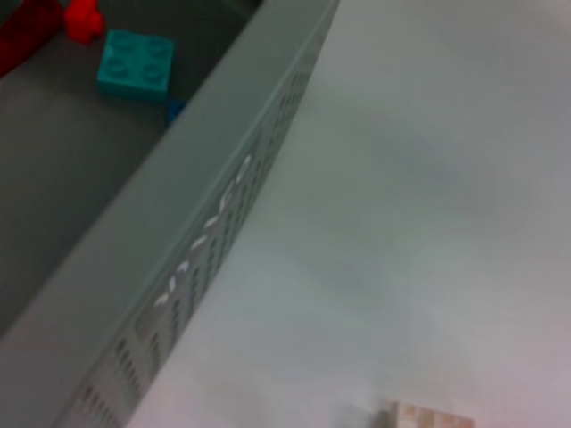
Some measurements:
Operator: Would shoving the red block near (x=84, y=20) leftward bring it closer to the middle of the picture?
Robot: no
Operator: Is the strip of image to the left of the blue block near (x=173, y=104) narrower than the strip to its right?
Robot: yes
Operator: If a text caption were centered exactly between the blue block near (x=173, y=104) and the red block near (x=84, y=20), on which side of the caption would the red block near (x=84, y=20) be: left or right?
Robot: left
